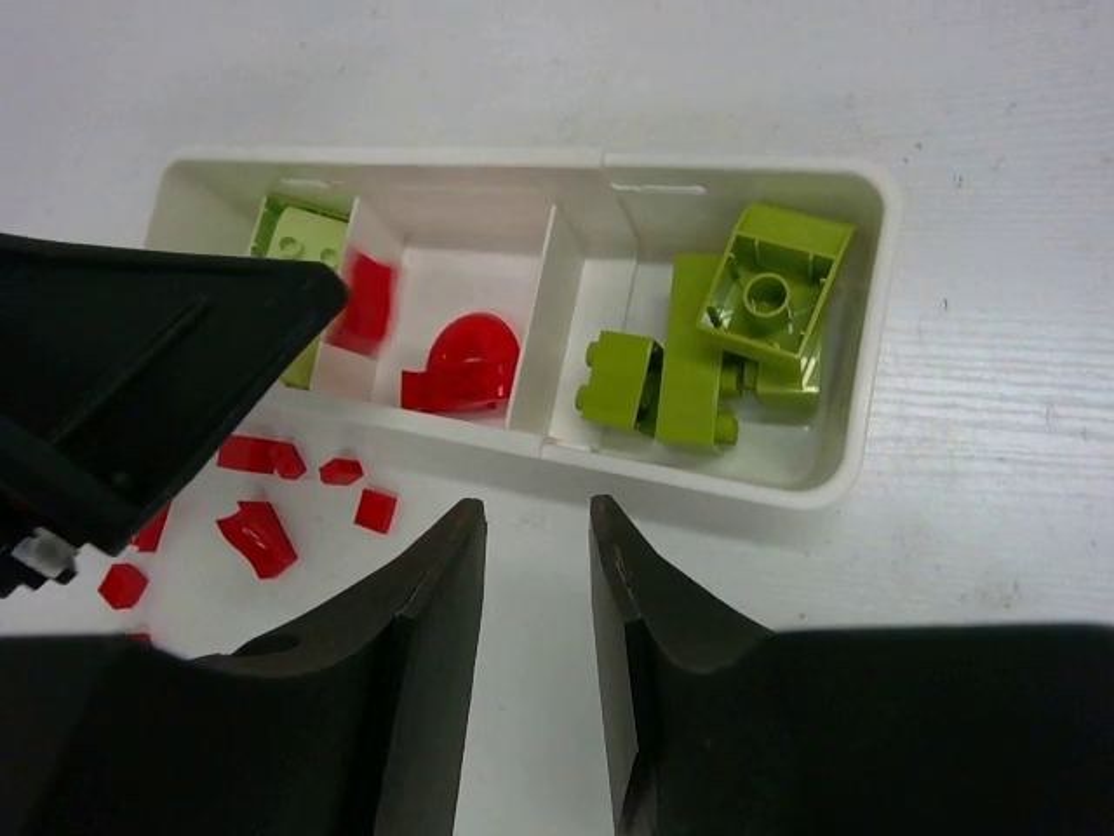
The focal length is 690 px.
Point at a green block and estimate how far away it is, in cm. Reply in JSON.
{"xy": [617, 399], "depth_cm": 23.0}
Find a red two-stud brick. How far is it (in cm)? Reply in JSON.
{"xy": [342, 471], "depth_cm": 29.0}
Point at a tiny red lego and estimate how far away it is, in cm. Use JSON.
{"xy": [122, 587], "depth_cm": 32.5}
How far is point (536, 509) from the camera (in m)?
0.271
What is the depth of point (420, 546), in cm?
11.4
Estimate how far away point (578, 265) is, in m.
0.270
